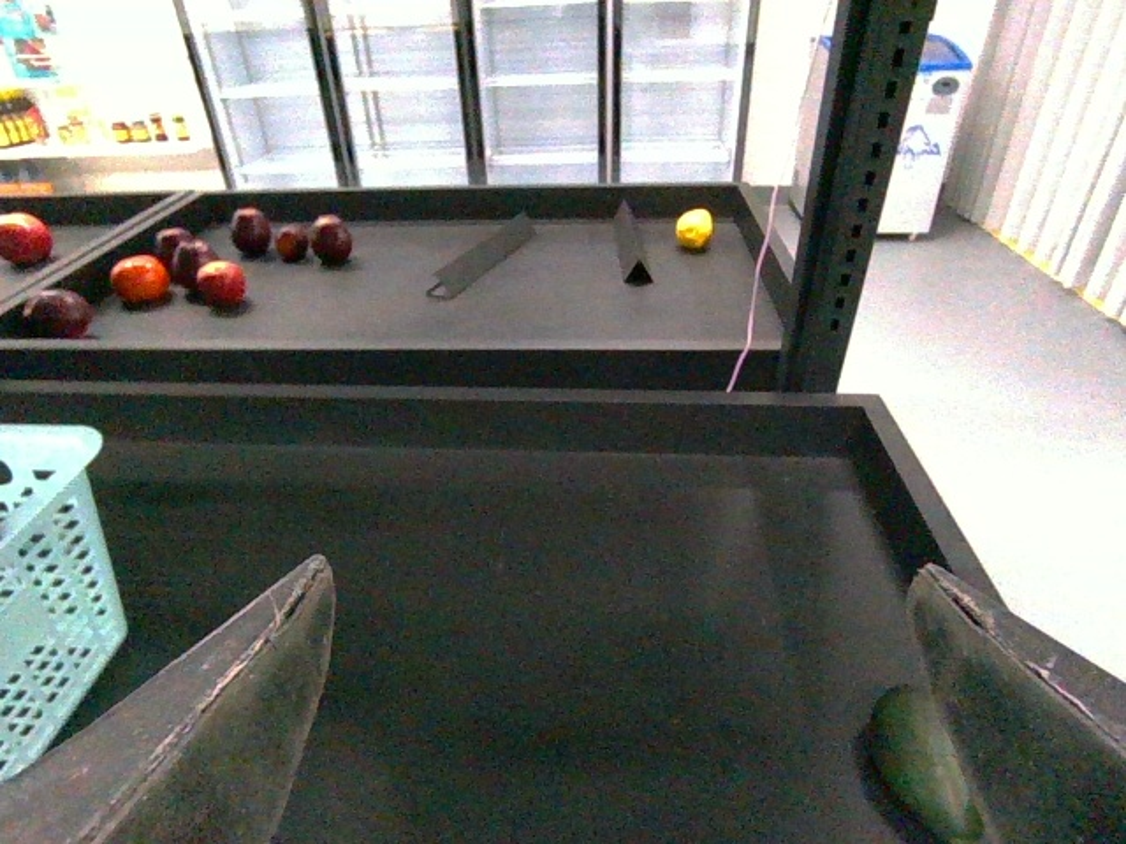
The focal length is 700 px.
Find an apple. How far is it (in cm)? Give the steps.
Location: (25, 236)
Edge pixels: (26, 215), (26, 266)
Size in the image = 266 - 215 = 51 px
Real size: about 9.8 cm
Depth = focal length * real size / size in the image = 700 * 9.8 / 51 = 134.5 cm
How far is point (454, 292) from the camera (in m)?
1.179
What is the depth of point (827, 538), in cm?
68.0
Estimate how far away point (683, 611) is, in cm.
60.7
